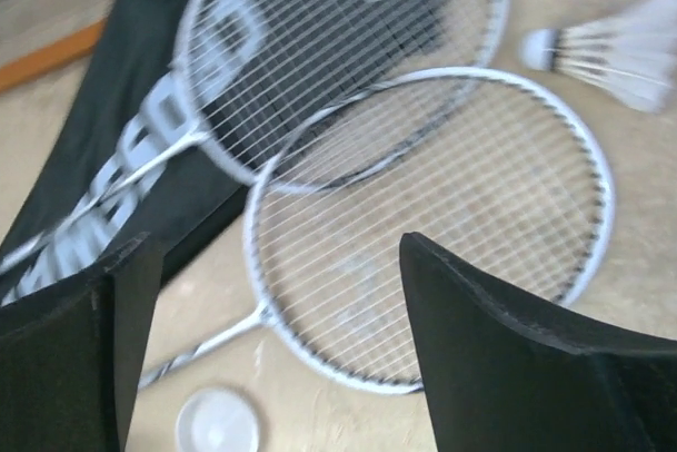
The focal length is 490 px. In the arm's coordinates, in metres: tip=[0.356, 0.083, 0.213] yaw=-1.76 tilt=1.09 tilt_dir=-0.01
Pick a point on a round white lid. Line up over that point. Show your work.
Round white lid: pixel (216, 424)
Where the gripper would land: (379, 257)
Offset right in the picture ~ -0.124 m
Offset up in the picture ~ -0.124 m
Picture right, in the arm's axes = (cos(yaw), sin(yaw)) = (cos(-1.76), sin(-1.76)) = (-0.188, -0.982)
Picture up, in the arm's axes = (-sin(yaw), cos(yaw)) = (0.982, -0.188)
Move = offset right * picture right + offset up * picture up = -0.124 * (-0.188, -0.982) + (-0.124) * (0.982, -0.188) = (-0.098, 0.145) m
Goal = tip + move = (0.356, 0.083) + (-0.098, 0.145) = (0.258, 0.228) m
Distance to move = sqrt((-0.098)**2 + 0.145**2) = 0.175 m
Lined up before the move (within 0.02 m)? 0.175 >= 0.02, so no
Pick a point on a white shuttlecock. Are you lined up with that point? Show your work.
White shuttlecock: pixel (615, 51)
Where the gripper would land: (379, 257)
Offset right in the picture ~ 0.150 m
Offset up in the picture ~ 0.119 m
Picture right, in the arm's axes = (cos(yaw), sin(yaw)) = (cos(-1.76), sin(-1.76)) = (-0.188, -0.982)
Picture up, in the arm's axes = (-sin(yaw), cos(yaw)) = (0.982, -0.188)
Move = offset right * picture right + offset up * picture up = 0.150 * (-0.188, -0.982) + 0.119 * (0.982, -0.188) = (0.089, -0.170) m
Goal = tip + move = (0.356, 0.083) + (0.089, -0.170) = (0.445, -0.087) m
Distance to move = sqrt(0.089**2 + (-0.170)**2) = 0.192 m
Lined up (within 0.02 m)? 0.192 >= 0.02, so no
